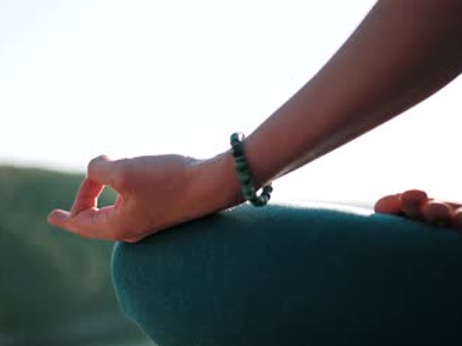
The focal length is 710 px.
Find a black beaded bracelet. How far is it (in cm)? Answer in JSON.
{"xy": [247, 174], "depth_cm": 57.8}
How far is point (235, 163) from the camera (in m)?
0.580
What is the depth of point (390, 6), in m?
0.517
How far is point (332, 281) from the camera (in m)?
0.539
